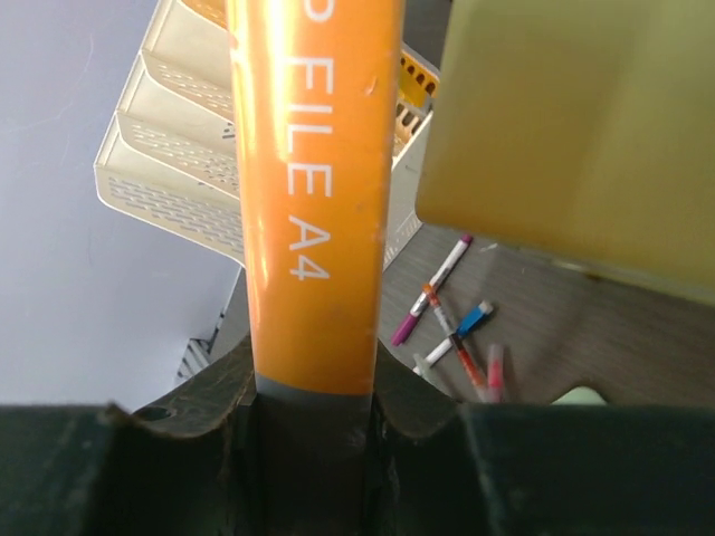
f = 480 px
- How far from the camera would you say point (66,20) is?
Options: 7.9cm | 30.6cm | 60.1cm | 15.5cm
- 60.1cm
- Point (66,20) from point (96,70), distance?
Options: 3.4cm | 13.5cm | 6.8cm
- 6.8cm
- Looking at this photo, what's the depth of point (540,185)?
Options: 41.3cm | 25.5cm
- 25.5cm
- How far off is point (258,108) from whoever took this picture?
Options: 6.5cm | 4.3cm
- 6.5cm
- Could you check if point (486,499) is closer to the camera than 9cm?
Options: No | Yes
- Yes
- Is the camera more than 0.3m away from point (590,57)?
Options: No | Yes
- No
